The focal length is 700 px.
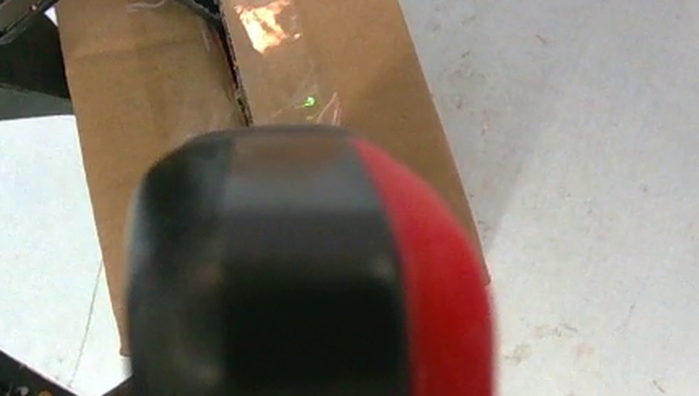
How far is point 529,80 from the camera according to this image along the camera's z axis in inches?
13.19

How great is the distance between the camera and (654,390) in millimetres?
291

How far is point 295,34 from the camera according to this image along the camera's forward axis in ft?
0.66

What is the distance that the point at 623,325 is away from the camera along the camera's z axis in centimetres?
29.9

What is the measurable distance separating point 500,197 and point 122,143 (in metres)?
0.18

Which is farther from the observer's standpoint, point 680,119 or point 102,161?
point 680,119

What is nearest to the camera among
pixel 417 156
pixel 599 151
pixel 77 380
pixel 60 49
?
pixel 417 156

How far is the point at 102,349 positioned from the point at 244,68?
15.7 cm

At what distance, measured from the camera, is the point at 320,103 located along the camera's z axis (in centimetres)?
19.4

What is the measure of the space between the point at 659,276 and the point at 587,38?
118 millimetres

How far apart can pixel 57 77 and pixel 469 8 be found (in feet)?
0.69

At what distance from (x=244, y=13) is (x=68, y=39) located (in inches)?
2.09

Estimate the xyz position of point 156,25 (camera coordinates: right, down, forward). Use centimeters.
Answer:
(-5.8, -5.1, 20.5)

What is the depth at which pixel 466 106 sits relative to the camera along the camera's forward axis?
330 mm

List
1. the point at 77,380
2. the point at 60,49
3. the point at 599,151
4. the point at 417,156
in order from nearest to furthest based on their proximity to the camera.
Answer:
the point at 417,156 < the point at 60,49 < the point at 77,380 < the point at 599,151

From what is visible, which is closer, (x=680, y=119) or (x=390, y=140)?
(x=390, y=140)

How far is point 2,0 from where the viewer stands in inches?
5.94

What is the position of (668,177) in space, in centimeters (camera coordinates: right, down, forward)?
(14.2, -0.9, 32.1)

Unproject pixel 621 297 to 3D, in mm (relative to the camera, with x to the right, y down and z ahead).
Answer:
(115, 42, 303)

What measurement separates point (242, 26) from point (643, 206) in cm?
20.4

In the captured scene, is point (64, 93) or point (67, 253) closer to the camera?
point (64, 93)

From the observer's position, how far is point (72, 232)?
306 millimetres

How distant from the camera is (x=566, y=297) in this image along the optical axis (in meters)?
0.30
